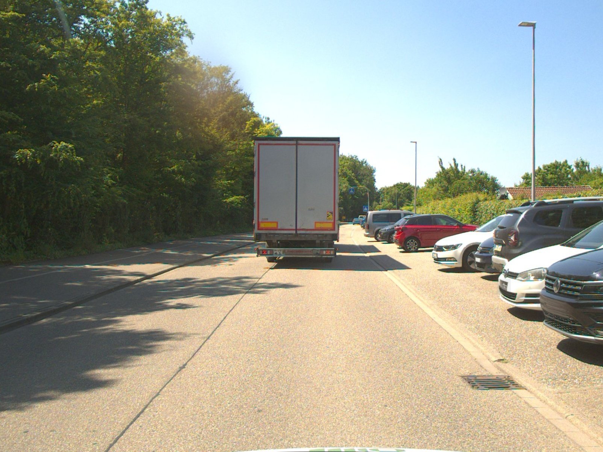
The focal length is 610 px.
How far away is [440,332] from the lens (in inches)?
317

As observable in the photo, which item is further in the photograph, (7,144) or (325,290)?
(7,144)

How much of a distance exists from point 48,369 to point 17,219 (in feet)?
52.0

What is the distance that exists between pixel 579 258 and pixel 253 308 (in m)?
5.14

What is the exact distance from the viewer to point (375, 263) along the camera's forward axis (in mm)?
19433

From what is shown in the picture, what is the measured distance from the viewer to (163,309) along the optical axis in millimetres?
10274

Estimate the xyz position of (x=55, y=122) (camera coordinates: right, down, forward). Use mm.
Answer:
(-9108, -3660, 22921)

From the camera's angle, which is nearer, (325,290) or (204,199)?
(325,290)

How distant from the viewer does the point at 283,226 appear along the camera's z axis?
1772cm

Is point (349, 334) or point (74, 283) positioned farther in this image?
point (74, 283)

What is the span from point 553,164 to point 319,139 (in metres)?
44.2

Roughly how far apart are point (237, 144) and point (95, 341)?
51.6 metres

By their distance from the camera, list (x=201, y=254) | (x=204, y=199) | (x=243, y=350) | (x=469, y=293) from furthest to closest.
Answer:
(x=204, y=199) > (x=201, y=254) > (x=469, y=293) > (x=243, y=350)

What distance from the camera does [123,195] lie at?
98.2ft

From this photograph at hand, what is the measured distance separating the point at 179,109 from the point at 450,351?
82.5ft

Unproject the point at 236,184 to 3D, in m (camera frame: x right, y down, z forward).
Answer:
(-6.09, -3.73, 57.66)

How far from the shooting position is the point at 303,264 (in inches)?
721

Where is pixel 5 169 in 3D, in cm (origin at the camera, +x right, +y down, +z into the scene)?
(-914, -168, 1918)

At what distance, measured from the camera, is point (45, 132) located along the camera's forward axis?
2220 centimetres

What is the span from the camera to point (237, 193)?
63347 mm

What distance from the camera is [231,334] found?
7842 mm

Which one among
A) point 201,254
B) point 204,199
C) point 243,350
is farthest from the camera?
point 204,199

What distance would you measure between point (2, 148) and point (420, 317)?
16.5 metres
